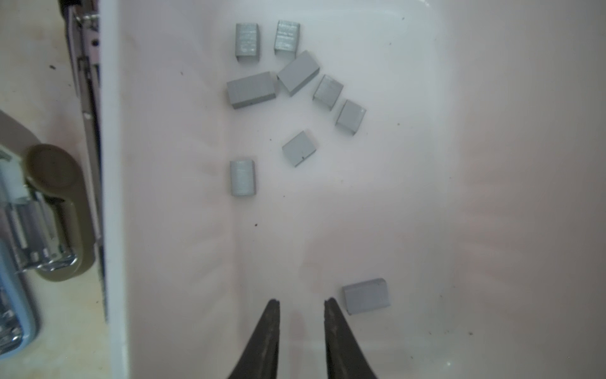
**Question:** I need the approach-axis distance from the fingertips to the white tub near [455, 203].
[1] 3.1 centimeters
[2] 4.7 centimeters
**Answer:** 2

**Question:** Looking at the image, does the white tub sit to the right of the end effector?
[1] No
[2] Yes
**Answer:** 2

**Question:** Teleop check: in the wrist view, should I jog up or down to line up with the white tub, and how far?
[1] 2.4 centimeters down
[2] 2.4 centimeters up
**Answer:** 2

